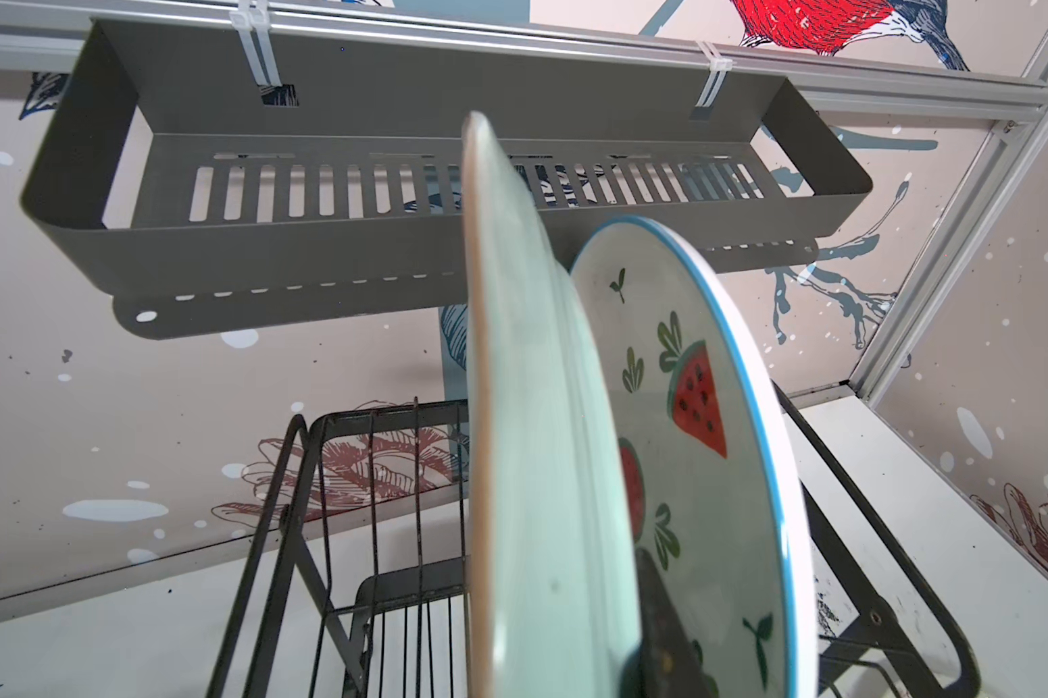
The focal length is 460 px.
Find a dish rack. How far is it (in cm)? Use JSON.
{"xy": [290, 238], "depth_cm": 17.4}
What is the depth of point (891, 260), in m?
0.622
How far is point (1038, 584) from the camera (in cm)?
50.2
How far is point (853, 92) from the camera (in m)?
0.391
